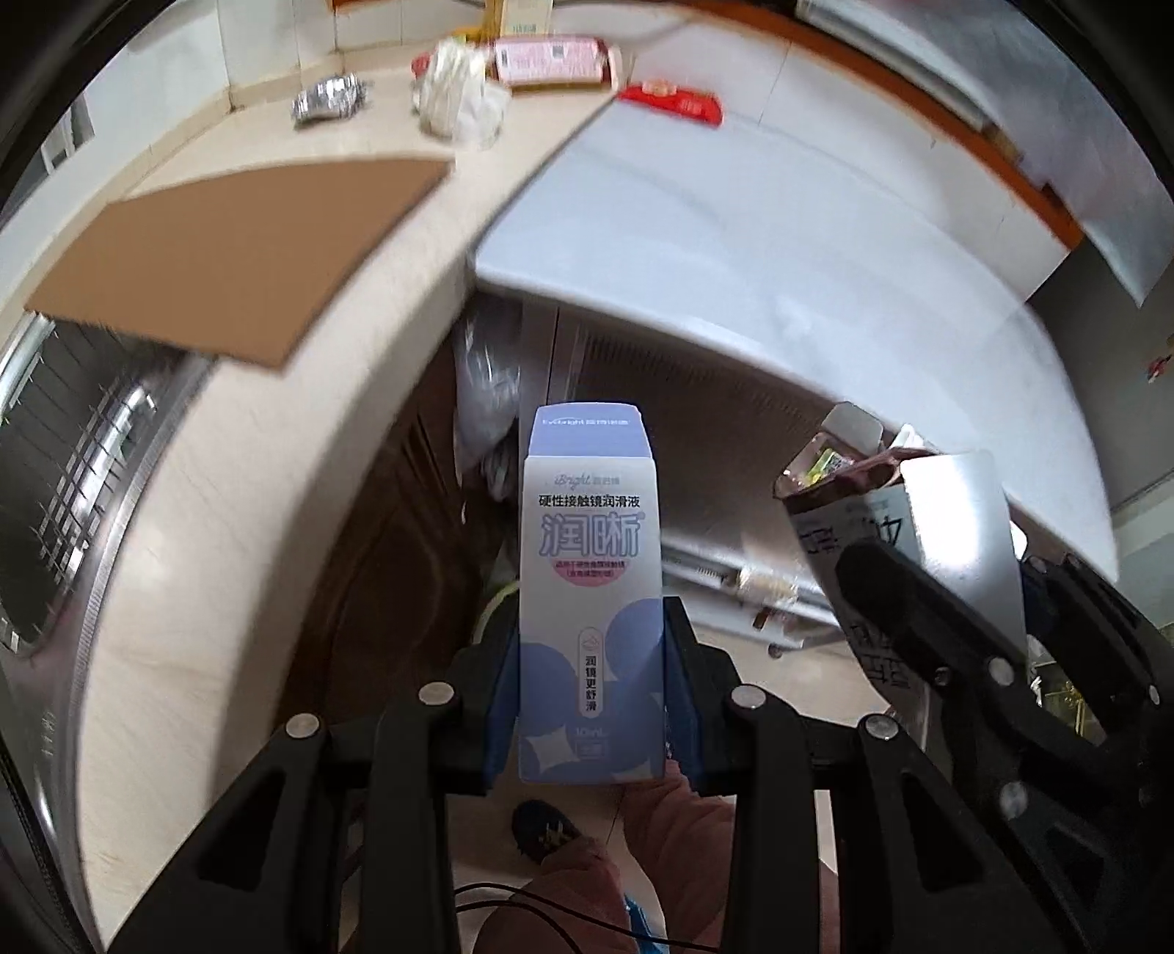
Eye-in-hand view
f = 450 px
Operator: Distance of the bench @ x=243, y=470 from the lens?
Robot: 12.1 cm
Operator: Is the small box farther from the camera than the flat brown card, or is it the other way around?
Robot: The flat brown card
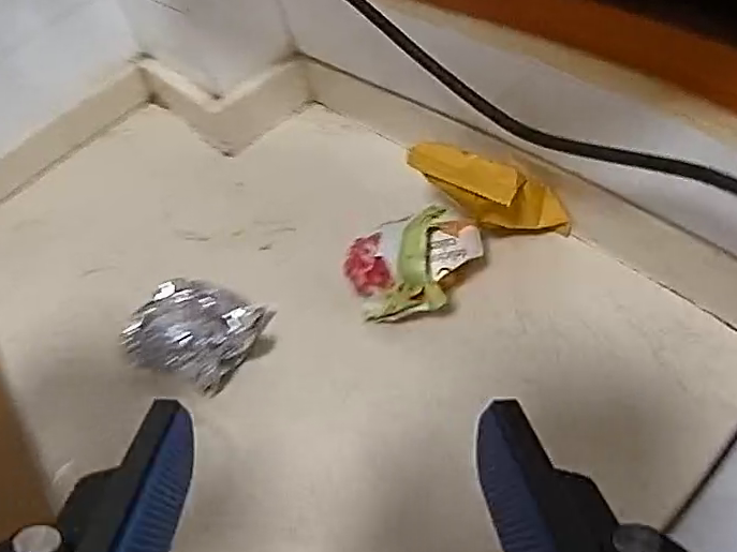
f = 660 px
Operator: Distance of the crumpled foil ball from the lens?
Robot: 31.8 cm
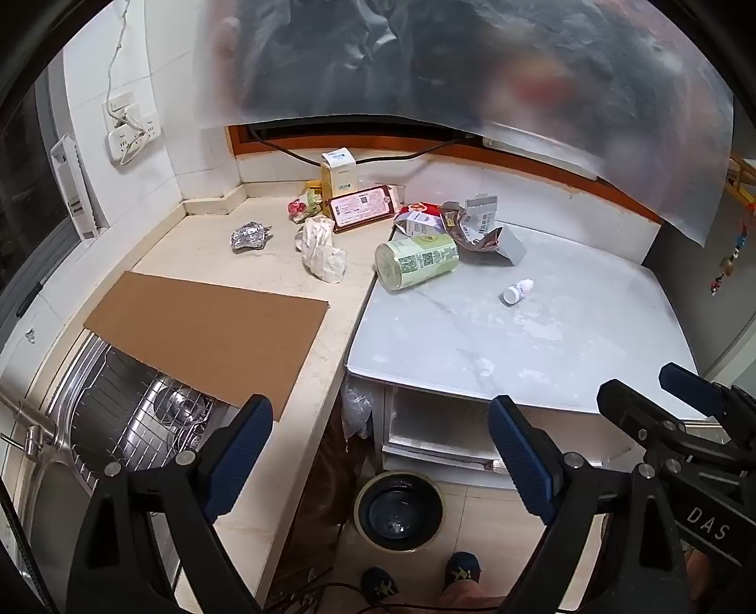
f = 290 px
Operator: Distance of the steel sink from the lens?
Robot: 29.4 cm
